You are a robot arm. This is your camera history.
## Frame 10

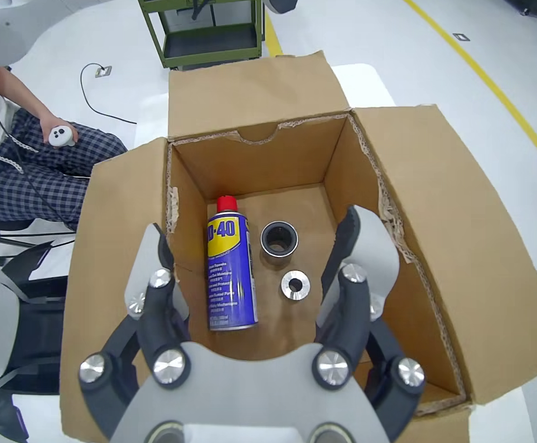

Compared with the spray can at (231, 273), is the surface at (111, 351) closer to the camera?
yes
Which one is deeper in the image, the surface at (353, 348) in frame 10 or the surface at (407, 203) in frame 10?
the surface at (407, 203) in frame 10
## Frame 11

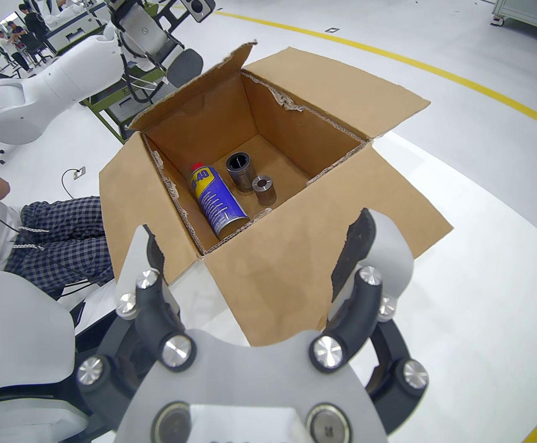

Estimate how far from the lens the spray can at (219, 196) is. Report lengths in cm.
~35.9 cm
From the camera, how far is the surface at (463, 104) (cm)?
~117.4 cm
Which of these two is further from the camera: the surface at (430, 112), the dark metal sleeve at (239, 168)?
the surface at (430, 112)
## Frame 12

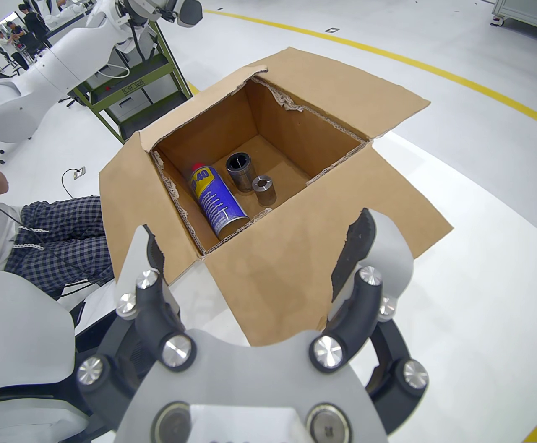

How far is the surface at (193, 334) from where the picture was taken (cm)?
~6.1 cm
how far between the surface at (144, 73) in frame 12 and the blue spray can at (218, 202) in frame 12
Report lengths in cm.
~154.5 cm
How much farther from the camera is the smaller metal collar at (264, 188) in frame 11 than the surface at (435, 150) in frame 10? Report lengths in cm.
12.1 cm
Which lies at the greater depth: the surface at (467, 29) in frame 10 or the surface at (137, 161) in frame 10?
the surface at (467, 29) in frame 10
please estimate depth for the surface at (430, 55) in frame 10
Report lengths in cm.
~151.3 cm
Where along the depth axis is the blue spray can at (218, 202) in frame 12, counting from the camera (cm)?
~35.3 cm
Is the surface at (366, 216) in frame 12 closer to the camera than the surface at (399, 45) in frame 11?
yes
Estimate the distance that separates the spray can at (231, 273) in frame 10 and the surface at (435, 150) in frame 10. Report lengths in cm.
~28.4 cm
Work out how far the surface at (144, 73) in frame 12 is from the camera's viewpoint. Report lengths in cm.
~133.0 cm
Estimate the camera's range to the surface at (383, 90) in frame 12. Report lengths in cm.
~26.5 cm
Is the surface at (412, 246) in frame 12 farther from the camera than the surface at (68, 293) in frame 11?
no
